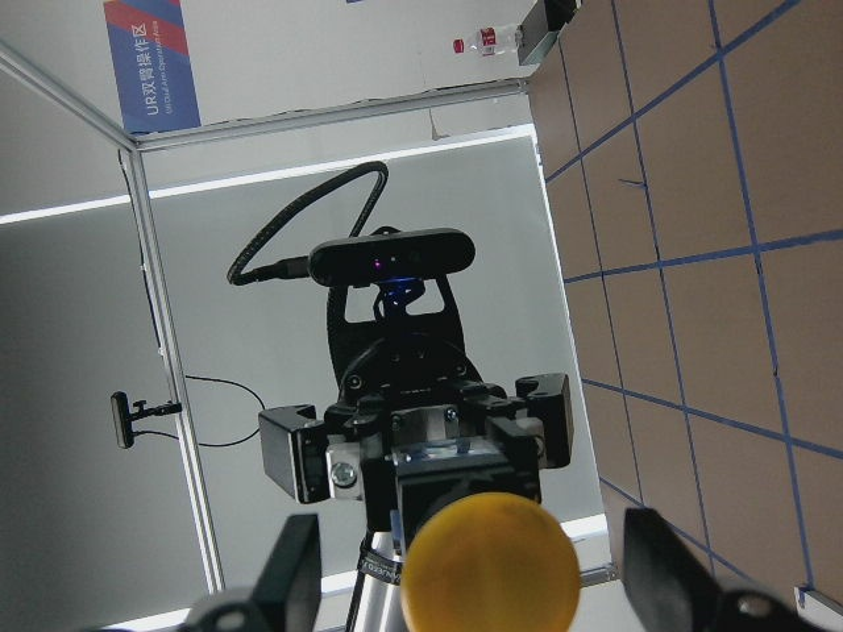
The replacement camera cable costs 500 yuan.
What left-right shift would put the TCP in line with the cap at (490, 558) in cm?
right 0.4 cm
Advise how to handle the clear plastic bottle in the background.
Grip it gently around the body so the thin plastic doesn't get crushed.
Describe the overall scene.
A black robotic gripper with a camera mounted on it faces the viewer, with a round orange-yellow object in front of it. Behind it are pale panels, a metal frame with another small camera attached, and a blue and red sign. On the right is a brown surface marked with a grid of blue lines.
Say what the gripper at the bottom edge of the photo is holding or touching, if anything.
Nothing that can be clearly seen
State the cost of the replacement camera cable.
The replacement camera cable costs 500 yuan.
